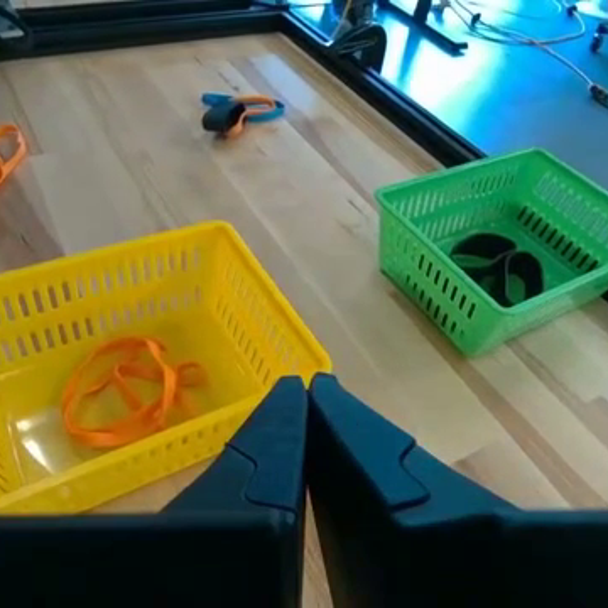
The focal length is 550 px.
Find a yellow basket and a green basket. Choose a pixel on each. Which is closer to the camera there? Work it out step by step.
Yellow basket: at (178, 287), depth ≈ 30.6 cm
Green basket: at (521, 196), depth ≈ 40.1 cm
Comparison: 30.6 < 40.1
Closer to the camera: yellow basket
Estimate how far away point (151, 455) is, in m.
0.22
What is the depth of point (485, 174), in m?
0.38
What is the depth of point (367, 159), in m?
0.46
